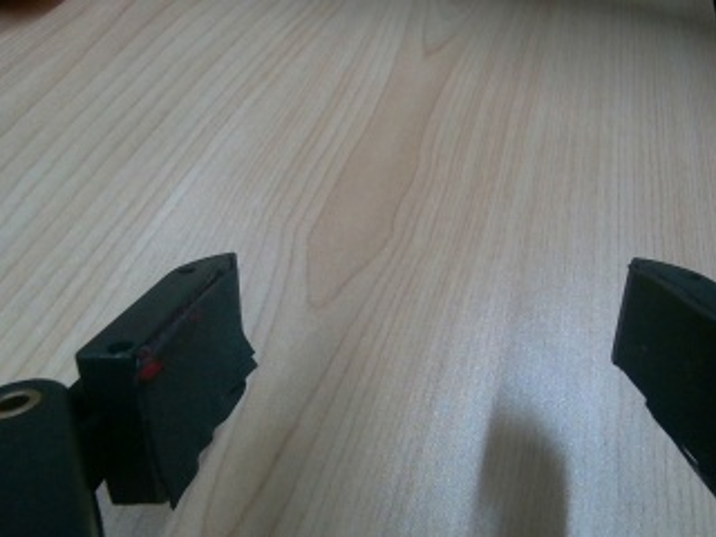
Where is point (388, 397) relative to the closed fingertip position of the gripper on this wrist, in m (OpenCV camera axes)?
(-0.009, 0.023, 0.003)

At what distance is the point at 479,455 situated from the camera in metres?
0.11

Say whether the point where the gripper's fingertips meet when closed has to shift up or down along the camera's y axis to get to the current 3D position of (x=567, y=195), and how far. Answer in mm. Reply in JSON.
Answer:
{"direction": "up", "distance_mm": 32}

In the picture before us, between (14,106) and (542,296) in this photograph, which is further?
(14,106)

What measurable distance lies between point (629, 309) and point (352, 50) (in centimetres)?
15.6

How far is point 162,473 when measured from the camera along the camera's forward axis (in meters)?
0.07

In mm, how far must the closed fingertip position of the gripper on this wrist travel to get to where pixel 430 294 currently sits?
21

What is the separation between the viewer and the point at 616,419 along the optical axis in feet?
0.38

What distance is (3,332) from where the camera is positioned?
0.12 meters

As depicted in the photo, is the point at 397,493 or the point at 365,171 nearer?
the point at 397,493

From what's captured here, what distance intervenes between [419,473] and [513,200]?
0.09 metres

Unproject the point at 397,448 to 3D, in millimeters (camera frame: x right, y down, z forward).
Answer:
(9, 41, 109)

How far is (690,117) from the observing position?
18.4cm

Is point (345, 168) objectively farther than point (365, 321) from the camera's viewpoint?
Yes

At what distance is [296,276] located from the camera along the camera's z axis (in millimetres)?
135

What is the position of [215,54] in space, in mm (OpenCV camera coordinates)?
(-55, -84, 193)

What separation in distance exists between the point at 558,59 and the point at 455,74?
0.162 feet

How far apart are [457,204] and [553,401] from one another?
66 mm

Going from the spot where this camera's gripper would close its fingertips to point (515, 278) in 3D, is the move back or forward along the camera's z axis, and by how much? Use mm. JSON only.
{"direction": "forward", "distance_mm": 24}

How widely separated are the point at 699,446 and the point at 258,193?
12.6 centimetres

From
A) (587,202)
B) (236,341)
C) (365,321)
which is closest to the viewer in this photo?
(236,341)

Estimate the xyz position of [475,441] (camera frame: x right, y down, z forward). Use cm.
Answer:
(2.7, 4.0, 11.1)

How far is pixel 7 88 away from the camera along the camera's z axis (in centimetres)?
17.5

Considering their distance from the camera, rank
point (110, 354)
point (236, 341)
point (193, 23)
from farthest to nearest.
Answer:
point (193, 23)
point (236, 341)
point (110, 354)

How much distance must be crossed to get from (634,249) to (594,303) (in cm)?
2.7

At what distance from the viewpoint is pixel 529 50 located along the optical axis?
0.21 meters

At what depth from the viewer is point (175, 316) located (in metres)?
0.07
